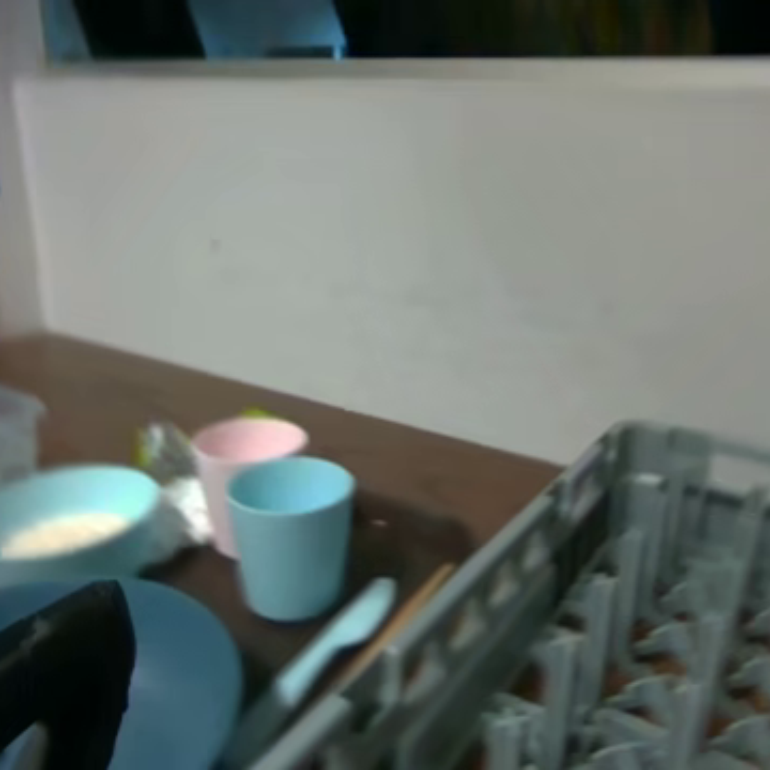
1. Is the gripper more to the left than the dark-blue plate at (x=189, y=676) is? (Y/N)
N
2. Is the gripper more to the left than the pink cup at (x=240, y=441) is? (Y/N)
N
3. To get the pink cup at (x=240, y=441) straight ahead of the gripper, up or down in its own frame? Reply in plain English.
For pointing at the pink cup at (x=240, y=441), the required vertical shift in gripper coordinates is down.
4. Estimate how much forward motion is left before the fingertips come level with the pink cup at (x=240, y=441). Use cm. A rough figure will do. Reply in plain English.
Along the gripper's pointing direction, the pink cup at (x=240, y=441) lies ahead of the fingertips by 37cm.
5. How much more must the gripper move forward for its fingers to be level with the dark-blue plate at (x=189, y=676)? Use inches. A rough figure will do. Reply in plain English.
Along the gripper's pointing direction, the dark-blue plate at (x=189, y=676) lies ahead of the fingertips by 7in.
